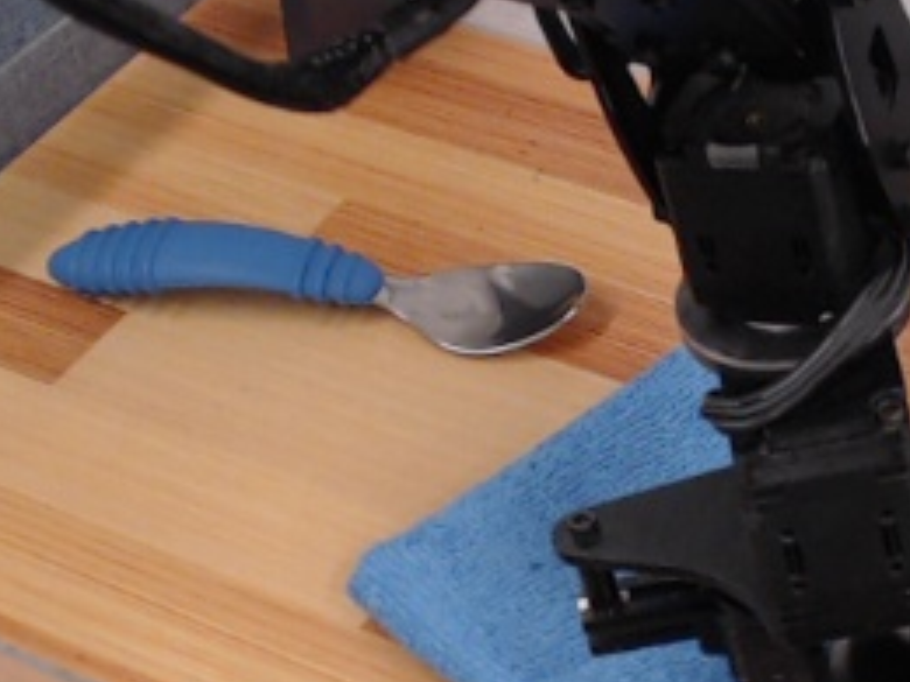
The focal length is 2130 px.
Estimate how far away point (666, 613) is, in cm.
39.5
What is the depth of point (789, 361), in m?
0.34
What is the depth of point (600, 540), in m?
0.38
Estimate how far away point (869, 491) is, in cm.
33.8
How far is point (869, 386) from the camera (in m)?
0.33
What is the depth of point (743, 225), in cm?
33.5
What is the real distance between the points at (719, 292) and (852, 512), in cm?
4.2
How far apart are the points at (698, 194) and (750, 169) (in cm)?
1.1
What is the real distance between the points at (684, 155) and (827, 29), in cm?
3.6
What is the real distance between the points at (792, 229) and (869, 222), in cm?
1.6
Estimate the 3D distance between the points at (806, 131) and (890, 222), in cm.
2.2
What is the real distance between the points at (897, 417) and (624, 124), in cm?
6.3
